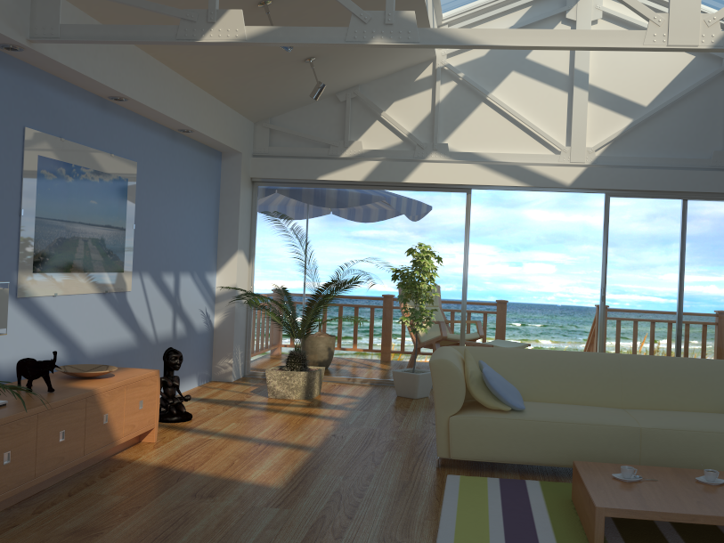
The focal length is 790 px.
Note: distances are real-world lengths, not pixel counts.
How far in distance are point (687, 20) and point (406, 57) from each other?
4083 mm

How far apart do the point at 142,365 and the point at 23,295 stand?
1.73 metres

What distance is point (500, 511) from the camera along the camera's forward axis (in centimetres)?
381

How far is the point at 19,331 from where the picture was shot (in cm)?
445

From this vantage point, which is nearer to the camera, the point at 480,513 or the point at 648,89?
the point at 480,513

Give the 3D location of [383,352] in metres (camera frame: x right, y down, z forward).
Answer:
(0.21, 0.80, 7.84)

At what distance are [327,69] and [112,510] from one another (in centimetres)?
450

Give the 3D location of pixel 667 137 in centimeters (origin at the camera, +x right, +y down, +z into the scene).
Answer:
(291, -128, 741)

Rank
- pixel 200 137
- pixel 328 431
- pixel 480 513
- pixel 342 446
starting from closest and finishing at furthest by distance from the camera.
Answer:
pixel 480 513
pixel 342 446
pixel 328 431
pixel 200 137

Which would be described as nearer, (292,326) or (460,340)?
(292,326)

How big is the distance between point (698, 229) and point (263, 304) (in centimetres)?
416

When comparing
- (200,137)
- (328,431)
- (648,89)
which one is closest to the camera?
(328,431)

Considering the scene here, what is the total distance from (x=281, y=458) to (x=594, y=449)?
1.82 m

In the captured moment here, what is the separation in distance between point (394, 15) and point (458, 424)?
2.29 m

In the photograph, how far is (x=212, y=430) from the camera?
17.9ft

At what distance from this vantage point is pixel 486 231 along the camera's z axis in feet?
46.3

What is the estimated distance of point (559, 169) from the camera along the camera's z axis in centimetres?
747

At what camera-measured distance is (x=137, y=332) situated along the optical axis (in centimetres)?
596

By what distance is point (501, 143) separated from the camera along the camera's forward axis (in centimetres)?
764

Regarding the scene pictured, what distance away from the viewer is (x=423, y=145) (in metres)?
7.70

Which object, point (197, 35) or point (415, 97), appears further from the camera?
point (415, 97)

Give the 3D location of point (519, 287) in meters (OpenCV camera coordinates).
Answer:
(2.83, 0.28, 14.07)

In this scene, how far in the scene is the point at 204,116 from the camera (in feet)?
21.5
